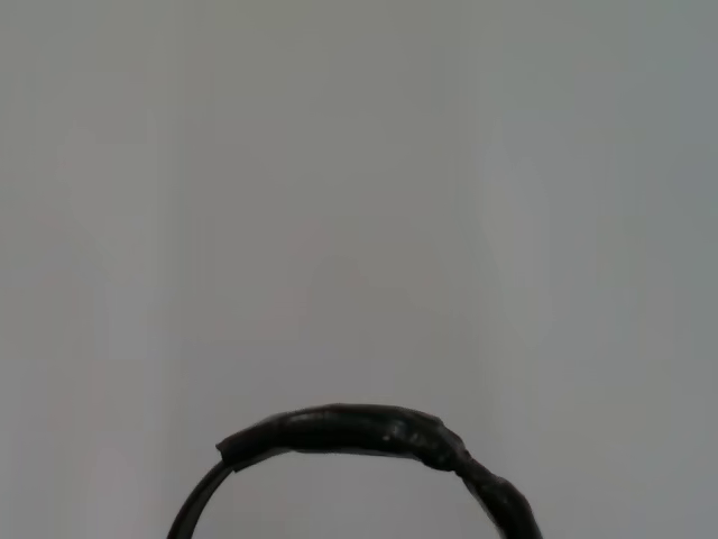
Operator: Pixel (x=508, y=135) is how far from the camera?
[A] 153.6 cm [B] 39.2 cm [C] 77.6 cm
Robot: [B] 39.2 cm
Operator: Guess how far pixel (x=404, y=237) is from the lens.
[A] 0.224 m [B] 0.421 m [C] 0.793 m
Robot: [B] 0.421 m
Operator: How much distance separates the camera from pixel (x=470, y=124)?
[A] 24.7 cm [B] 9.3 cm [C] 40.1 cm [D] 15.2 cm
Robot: [C] 40.1 cm
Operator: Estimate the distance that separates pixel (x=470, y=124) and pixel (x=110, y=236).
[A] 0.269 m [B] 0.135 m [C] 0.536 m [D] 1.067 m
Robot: [A] 0.269 m
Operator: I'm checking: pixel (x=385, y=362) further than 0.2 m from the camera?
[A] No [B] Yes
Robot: [B] Yes
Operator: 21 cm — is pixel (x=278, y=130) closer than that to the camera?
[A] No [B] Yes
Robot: [A] No
